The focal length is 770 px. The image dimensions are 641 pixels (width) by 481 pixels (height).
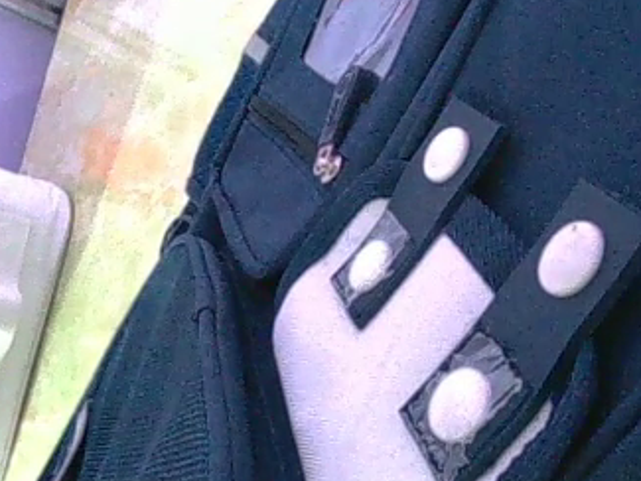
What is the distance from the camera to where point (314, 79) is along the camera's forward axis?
280 millimetres

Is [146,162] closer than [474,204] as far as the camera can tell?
No

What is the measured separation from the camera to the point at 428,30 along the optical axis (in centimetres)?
21.8

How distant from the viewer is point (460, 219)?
0.175m

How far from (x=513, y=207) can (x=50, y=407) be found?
0.430 m

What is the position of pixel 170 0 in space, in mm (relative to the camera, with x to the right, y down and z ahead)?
(-102, -165, 545)

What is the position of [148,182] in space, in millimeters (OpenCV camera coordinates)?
(-106, -36, 498)

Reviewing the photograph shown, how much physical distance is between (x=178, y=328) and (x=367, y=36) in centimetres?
11.2

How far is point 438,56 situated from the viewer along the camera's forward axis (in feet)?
0.697

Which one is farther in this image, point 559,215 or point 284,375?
point 284,375

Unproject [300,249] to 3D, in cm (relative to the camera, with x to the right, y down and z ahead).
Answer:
(-0.5, 0.3, 22.9)

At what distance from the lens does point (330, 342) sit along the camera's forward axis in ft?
0.634

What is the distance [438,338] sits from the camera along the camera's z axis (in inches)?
6.40

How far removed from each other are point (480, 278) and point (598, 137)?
1.51 inches

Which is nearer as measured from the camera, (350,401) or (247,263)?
(350,401)

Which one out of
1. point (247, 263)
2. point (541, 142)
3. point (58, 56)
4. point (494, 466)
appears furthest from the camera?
point (58, 56)

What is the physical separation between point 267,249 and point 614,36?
5.16 inches

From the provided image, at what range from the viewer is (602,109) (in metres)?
0.155

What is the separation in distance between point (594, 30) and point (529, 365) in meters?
0.077

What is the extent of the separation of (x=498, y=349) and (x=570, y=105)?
0.191 feet

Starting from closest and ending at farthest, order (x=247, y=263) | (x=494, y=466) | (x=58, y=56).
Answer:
(x=494, y=466)
(x=247, y=263)
(x=58, y=56)

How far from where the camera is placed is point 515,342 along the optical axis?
0.140 meters

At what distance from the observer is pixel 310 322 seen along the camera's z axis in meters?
0.205
